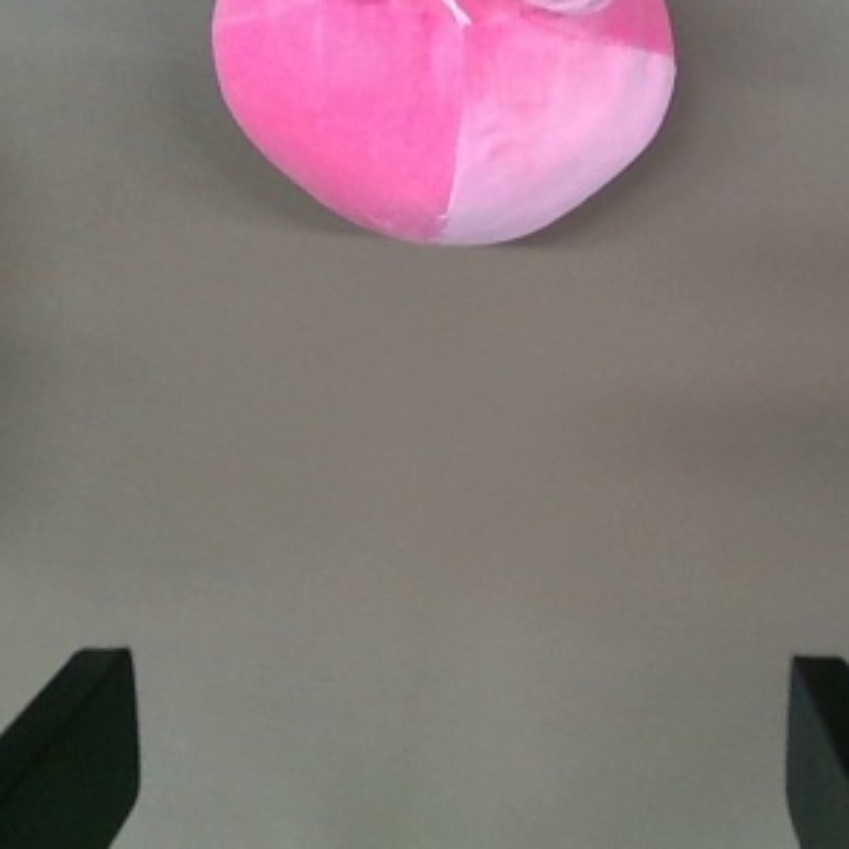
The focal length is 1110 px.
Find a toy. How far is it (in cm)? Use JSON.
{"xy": [443, 47], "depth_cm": 37.2}
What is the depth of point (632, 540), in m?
0.60
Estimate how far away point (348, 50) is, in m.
0.38
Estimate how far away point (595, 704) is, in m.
0.62
